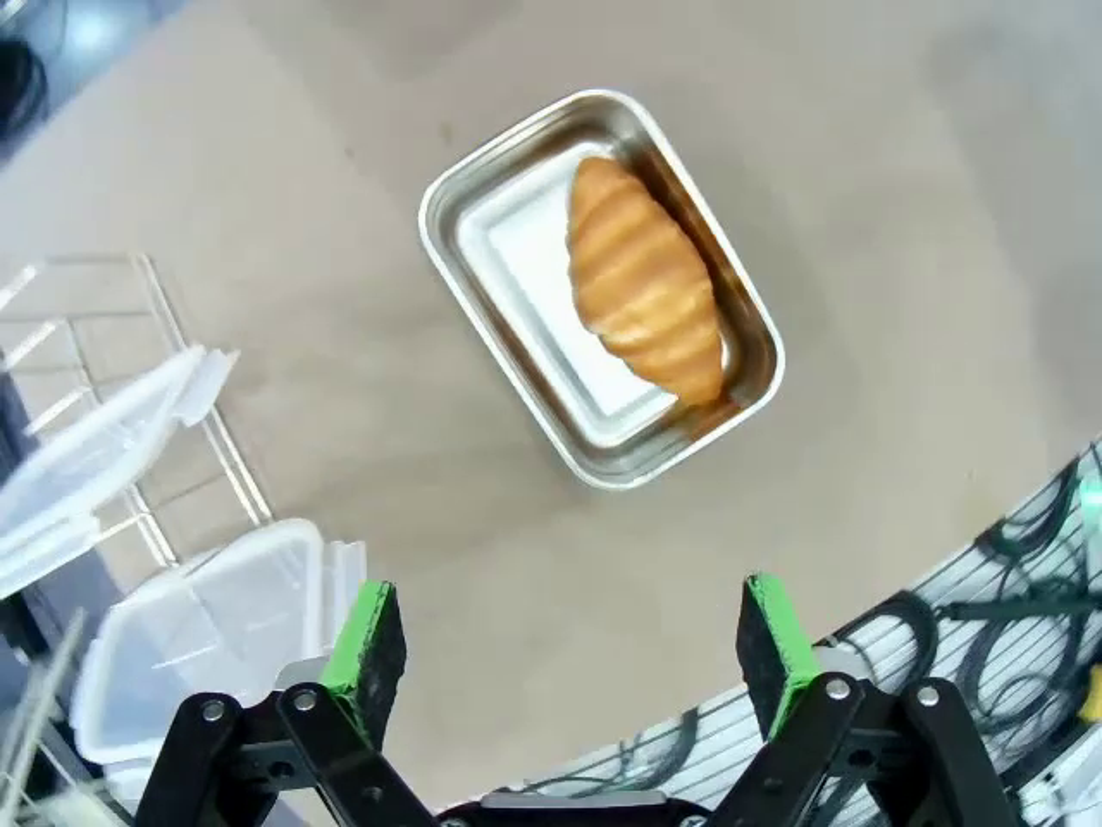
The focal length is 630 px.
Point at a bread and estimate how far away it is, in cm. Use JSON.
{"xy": [641, 279], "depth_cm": 30.8}
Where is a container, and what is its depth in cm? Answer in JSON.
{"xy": [495, 211], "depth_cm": 34.1}
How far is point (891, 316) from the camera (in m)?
0.36
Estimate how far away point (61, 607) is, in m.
1.37
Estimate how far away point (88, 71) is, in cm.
107.5
